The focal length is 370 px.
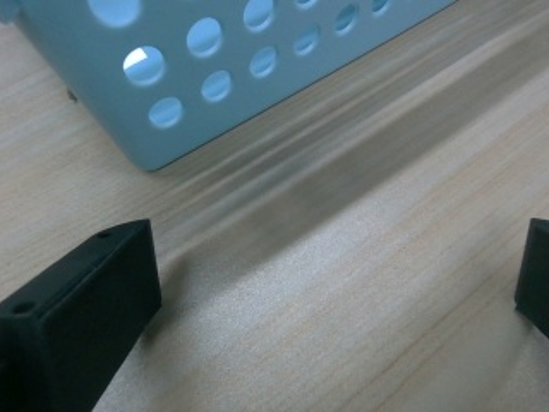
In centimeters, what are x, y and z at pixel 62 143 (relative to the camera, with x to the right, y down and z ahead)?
(-9.1, -2.7, 16.9)

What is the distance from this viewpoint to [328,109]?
0.549ft

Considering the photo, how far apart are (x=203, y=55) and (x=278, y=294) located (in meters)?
0.087

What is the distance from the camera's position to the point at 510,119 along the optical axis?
0.158 m

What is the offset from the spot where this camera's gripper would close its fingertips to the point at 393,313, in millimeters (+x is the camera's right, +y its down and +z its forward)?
(21, 29, 12)

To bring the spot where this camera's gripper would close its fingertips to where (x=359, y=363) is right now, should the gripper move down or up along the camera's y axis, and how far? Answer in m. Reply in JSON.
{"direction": "down", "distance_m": 0.043}

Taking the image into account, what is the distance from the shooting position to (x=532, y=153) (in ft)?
0.489

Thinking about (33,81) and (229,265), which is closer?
(229,265)

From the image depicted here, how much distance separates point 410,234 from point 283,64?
0.283 ft

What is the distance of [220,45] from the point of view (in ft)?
0.431

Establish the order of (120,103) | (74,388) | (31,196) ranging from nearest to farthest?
(74,388) < (120,103) < (31,196)

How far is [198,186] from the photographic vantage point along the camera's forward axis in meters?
0.154

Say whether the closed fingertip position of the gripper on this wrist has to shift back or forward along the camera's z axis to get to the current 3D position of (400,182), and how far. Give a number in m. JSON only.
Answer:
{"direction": "forward", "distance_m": 0.035}

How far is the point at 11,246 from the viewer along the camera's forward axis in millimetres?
148

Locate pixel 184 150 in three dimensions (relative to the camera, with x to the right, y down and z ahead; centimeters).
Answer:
(-3.7, -2.3, 15.8)

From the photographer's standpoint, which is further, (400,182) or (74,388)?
(400,182)

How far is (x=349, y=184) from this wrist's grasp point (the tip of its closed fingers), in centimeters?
4.2

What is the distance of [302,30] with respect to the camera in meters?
0.146

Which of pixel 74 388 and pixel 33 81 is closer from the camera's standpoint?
pixel 74 388

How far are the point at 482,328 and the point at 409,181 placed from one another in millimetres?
61

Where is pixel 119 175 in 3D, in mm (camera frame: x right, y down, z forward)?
(-63, -12, 159)

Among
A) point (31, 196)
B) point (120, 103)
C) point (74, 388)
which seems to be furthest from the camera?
point (31, 196)

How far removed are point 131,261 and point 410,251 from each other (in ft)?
0.314

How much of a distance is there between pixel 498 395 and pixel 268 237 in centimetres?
9.2

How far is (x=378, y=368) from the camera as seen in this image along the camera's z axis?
11.7 cm

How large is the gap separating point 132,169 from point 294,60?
8.1 cm

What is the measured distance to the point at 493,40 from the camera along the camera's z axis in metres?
0.181
